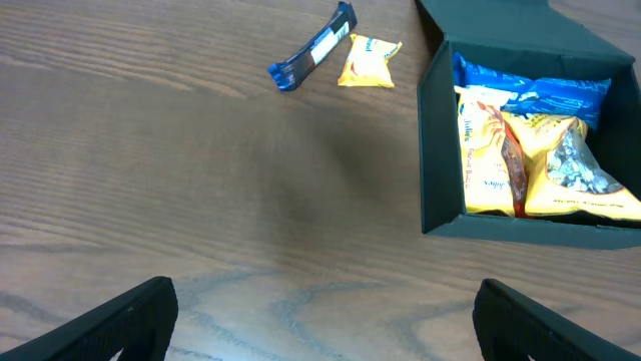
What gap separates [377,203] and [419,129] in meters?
0.103

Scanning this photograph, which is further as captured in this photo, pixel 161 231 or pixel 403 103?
pixel 403 103

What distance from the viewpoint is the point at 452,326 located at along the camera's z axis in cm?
30.2

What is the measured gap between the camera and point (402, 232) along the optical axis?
12.96 inches

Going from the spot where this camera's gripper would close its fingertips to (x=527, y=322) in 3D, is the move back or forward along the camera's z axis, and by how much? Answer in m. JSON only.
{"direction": "back", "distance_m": 0.024}

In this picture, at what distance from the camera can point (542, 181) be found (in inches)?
12.03

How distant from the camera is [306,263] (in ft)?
1.020

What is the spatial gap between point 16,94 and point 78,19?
0.374 feet

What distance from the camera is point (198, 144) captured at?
0.343 m

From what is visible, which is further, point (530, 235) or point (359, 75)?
point (359, 75)

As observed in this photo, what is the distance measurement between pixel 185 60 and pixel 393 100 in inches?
9.72

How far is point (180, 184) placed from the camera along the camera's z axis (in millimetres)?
327

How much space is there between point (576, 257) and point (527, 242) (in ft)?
0.199

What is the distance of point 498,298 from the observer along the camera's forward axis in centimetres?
8.3

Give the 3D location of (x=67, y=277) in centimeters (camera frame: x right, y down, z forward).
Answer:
(-23.0, 8.6, 28.9)

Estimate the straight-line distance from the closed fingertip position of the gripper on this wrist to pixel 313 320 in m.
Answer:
0.219

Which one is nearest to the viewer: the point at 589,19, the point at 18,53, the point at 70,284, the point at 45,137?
the point at 70,284

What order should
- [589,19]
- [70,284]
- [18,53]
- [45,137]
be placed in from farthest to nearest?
[589,19]
[18,53]
[45,137]
[70,284]

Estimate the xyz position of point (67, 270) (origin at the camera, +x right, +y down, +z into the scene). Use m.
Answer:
(-0.231, 0.080, 0.291)

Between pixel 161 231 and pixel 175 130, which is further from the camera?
pixel 175 130

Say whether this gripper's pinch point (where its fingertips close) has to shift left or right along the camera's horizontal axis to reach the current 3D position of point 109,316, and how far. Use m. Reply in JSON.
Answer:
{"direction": "left", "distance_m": 0.044}

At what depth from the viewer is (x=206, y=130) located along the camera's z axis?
1.146 feet

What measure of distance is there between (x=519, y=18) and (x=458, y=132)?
0.227 metres

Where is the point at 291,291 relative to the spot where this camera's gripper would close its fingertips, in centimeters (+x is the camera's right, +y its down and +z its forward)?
(-2.8, 6.8, 20.6)

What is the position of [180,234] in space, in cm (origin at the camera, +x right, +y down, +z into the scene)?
(-13.6, 5.1, 31.0)

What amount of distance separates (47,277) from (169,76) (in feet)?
0.759

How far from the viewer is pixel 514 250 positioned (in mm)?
333
